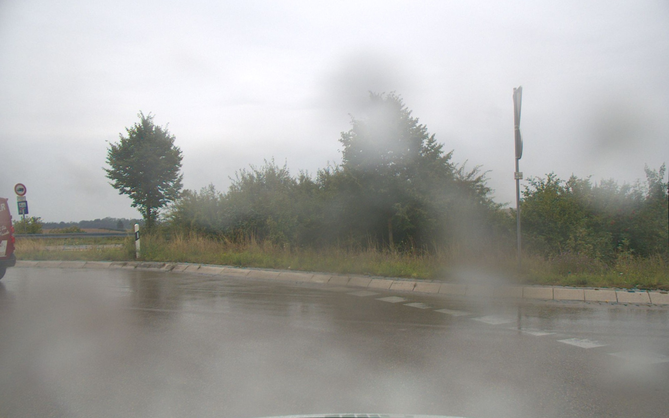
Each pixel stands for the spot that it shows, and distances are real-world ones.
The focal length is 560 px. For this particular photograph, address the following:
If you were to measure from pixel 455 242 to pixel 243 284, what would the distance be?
7.69 metres

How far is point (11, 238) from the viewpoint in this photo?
12.5 metres

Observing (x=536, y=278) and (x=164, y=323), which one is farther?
(x=536, y=278)

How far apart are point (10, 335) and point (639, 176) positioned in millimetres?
24239

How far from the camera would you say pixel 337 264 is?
13.4 meters

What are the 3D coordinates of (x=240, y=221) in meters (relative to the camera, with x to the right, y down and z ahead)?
(-3.82, 0.57, 21.74)

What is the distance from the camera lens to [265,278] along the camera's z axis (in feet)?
43.2

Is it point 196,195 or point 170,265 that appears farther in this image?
point 196,195

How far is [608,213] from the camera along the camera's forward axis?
2107 cm

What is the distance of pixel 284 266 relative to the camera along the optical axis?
1423cm

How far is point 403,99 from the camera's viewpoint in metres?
19.7

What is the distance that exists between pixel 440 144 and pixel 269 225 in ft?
23.0

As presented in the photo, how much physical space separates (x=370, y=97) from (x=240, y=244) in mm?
6737

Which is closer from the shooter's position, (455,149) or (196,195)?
(455,149)

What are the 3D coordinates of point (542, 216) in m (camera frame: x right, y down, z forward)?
(6.70, 0.33, 18.60)

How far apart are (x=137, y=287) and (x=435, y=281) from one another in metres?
10.4

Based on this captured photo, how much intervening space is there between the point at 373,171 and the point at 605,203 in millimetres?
11255

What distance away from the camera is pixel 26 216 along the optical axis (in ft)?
41.6

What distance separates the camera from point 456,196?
22281mm

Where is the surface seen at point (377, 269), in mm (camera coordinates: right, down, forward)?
(827, 1350, 12451)

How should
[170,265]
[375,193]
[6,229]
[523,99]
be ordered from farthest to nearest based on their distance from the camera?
1. [375,193]
2. [170,265]
3. [6,229]
4. [523,99]

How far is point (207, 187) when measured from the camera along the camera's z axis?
24.3 m

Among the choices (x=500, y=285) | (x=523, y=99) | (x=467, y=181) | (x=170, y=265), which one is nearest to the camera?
(x=500, y=285)
